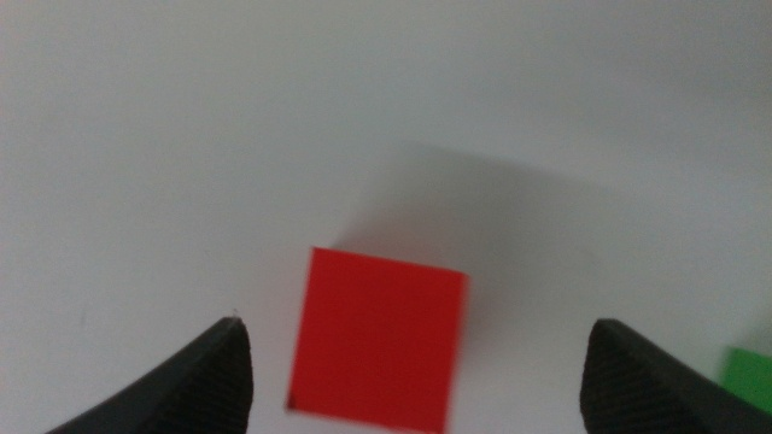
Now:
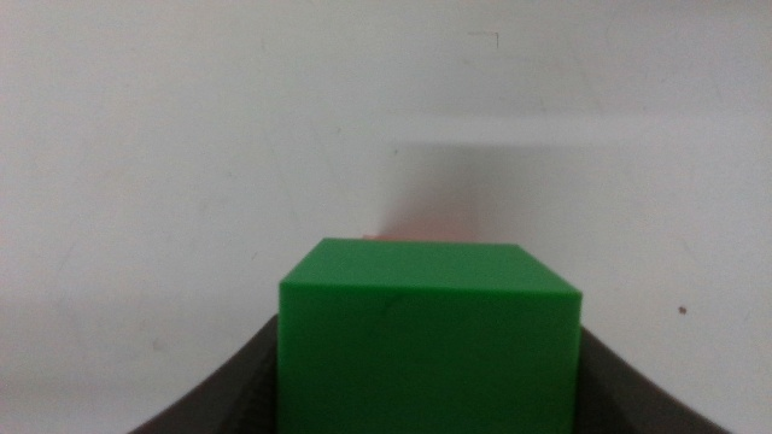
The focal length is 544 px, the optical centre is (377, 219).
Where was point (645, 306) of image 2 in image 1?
out of view
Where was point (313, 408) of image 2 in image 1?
moved
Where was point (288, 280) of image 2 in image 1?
moved
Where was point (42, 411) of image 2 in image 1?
out of view
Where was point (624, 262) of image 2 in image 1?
out of view
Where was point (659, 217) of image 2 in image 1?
out of view
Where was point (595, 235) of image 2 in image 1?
out of view
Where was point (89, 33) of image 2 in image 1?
out of view
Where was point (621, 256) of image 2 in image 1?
out of view
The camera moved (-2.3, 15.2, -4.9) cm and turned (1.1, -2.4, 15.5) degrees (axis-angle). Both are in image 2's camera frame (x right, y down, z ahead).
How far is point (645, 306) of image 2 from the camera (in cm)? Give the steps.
In image 1: out of view, so can't triangulate
Estimated depth ~ 24.4 cm
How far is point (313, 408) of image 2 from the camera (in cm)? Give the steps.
In image 1: it moved, so can't triangulate
Estimated depth ~ 10.2 cm
